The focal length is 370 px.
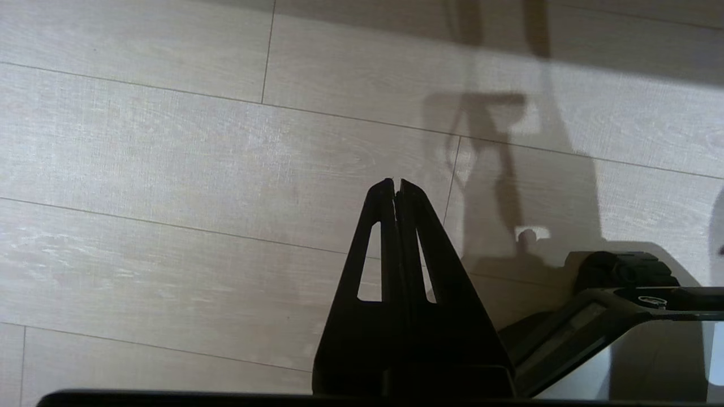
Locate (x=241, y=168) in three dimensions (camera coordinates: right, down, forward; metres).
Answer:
(-0.179, -0.056, 0.540)

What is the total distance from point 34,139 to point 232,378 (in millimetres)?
469

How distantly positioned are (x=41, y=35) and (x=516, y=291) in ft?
2.578

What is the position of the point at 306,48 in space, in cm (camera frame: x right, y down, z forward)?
(-8.0, -22.2, 51.6)

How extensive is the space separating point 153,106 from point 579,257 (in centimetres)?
66.5

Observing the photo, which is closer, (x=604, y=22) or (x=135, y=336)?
(x=604, y=22)

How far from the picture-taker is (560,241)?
0.543 m

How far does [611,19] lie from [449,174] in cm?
30.1

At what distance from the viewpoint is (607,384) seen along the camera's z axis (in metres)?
0.312

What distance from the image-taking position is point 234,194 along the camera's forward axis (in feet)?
1.787

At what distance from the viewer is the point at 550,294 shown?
55.4cm

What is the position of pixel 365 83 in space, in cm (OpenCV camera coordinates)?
(0.3, -17.4, 52.0)

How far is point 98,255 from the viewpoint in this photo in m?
0.564

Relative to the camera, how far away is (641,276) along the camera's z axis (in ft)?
1.403

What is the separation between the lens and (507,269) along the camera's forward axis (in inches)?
21.67

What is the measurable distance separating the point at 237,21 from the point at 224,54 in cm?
4.9

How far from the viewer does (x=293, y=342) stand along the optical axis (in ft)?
1.876

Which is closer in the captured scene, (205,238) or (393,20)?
(393,20)

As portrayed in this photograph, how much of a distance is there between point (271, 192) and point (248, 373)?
0.964 ft

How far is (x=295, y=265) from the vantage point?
55.6 cm
